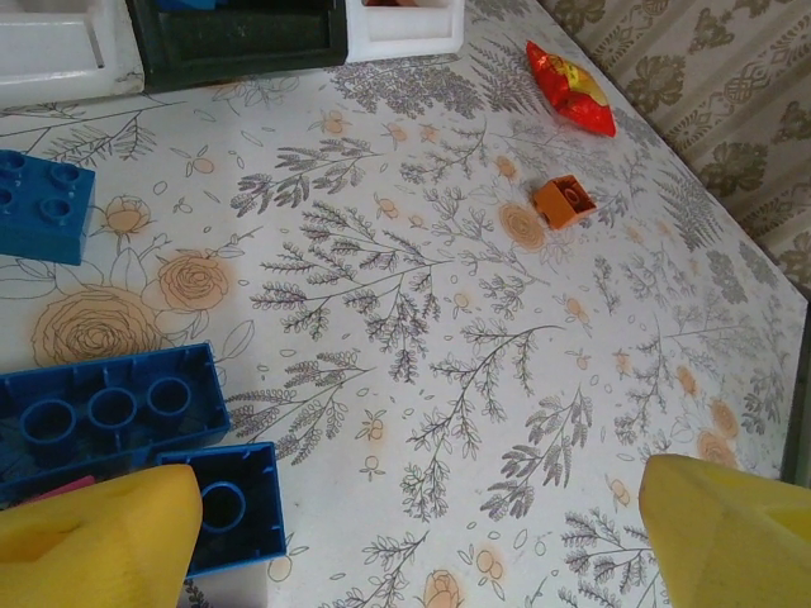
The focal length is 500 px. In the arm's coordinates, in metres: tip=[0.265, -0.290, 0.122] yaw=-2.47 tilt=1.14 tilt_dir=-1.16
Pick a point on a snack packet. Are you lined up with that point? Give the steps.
Snack packet: pixel (569, 90)
Spot straight below the gripper: (272, 562)
Gap right in the picture ≈ 0.204 m
Gap up in the picture ≈ 0.393 m
Picture right, in the arm's axes = (cos(yaw), sin(yaw)) = (cos(-2.47), sin(-2.47)) = (-0.783, -0.622)
Picture up, in the arm's axes = (-sin(yaw), cos(yaw)) = (0.622, -0.783)
Move = gap right × picture right + gap up × picture up = 0.204 × (-0.783, -0.622) + 0.393 × (0.622, -0.783) = (0.085, -0.435) m
Target = tip + move = (0.265, -0.290) + (0.085, -0.435) = (0.350, -0.725) m
Distance to move = √(0.085² + (-0.435)²) = 0.443 m
Lined up (within 0.02 m)? 0.443 ≥ 0.02, so no
